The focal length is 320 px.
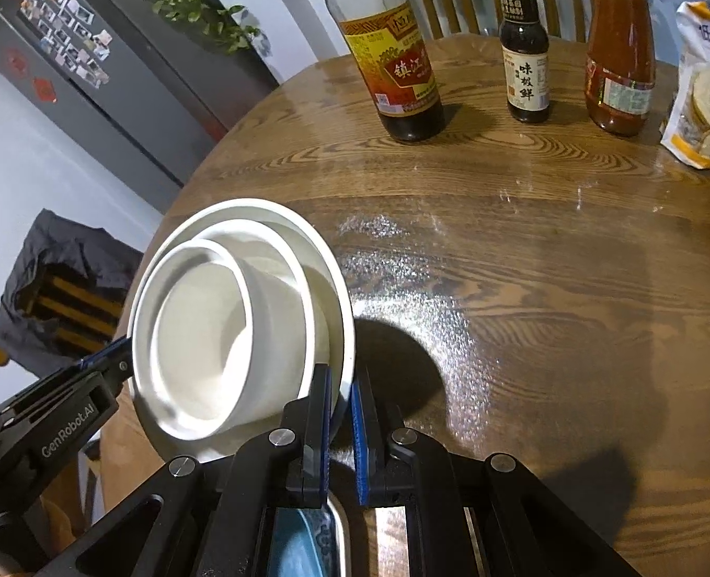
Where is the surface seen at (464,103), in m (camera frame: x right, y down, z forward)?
(0.121, -0.199, 0.294)

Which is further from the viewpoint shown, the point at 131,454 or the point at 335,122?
the point at 335,122

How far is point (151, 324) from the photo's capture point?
139 mm

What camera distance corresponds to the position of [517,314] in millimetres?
194

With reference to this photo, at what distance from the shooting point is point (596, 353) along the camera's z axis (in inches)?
6.37

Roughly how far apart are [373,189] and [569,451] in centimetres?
25.9

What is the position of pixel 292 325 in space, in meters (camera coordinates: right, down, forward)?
(-0.023, 0.014, 0.119)

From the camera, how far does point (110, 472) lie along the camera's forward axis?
0.25 meters

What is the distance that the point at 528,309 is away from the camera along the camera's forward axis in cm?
19.2

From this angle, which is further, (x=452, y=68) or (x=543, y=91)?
(x=452, y=68)

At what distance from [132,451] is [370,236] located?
13.16 inches

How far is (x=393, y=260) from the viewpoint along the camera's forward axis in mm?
244

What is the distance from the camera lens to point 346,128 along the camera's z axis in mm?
339

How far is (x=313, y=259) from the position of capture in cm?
13.4

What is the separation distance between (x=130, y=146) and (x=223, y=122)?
0.49 m

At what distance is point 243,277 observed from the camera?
0.366 feet

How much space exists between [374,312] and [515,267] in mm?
107

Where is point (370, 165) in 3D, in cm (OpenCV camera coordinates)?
(1.7, -11.9, 29.7)

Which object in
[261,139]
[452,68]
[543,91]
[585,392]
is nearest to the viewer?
[585,392]

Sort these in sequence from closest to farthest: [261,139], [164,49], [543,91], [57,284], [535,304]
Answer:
[535,304], [543,91], [261,139], [57,284], [164,49]

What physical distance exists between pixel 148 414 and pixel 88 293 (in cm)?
86.0

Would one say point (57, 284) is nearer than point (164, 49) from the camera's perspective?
Yes

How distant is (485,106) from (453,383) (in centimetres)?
27.6
